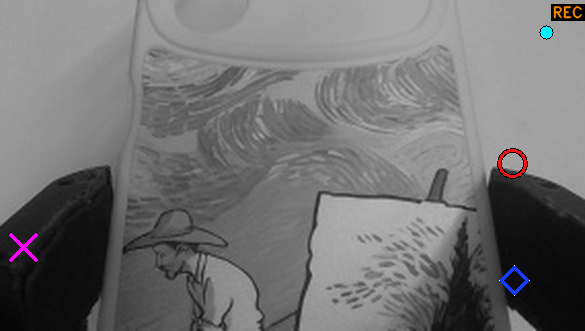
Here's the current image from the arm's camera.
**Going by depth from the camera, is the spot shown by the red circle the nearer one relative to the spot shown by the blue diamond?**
No

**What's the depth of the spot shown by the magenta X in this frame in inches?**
2.4

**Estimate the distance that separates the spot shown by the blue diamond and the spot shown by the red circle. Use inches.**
4.0

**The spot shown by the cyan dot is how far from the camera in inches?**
8.0

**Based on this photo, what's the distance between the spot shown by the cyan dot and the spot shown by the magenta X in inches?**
8.6

